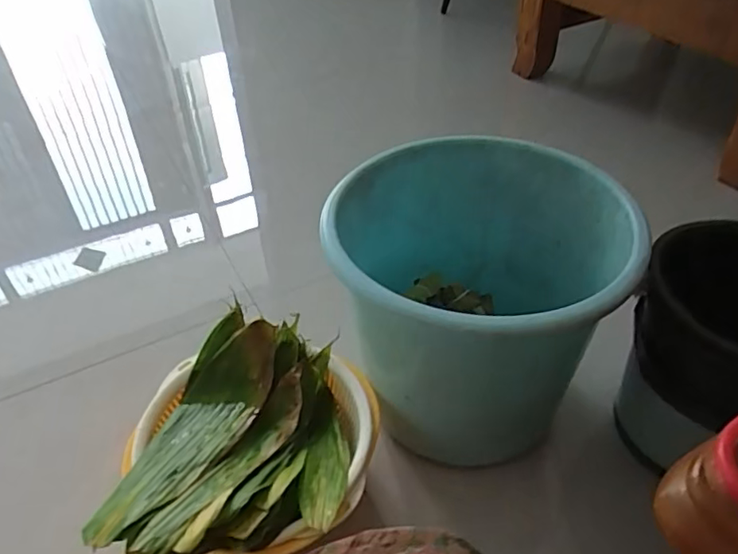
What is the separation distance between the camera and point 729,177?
1.149 metres

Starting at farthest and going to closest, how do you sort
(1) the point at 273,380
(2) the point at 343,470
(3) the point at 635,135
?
(3) the point at 635,135, (1) the point at 273,380, (2) the point at 343,470

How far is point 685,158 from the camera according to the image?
61.18 inches

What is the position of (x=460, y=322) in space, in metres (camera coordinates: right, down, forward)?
(0.082, 0.041, 0.519)

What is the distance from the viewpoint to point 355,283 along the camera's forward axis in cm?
55.2

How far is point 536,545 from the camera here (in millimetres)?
799

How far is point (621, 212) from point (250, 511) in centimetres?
50.1

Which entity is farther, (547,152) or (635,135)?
(635,135)

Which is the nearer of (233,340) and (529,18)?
(233,340)

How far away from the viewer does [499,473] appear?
2.745 ft

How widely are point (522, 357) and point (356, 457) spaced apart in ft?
0.734

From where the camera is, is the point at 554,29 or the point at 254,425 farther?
the point at 554,29

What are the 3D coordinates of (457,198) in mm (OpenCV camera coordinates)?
(115, -102, 745)

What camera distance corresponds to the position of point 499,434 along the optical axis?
26.92 inches

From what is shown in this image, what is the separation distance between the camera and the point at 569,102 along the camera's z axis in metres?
1.630

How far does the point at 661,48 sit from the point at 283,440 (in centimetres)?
148.4

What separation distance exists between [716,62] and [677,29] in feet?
0.397

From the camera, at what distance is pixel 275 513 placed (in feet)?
1.912

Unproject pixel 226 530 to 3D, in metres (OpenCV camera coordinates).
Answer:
(-0.138, 0.245, 0.555)

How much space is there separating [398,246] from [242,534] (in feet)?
1.333

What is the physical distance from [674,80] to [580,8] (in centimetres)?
31.5

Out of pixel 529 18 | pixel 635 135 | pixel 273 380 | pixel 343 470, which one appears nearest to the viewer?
pixel 343 470

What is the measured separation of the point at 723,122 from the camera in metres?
1.422
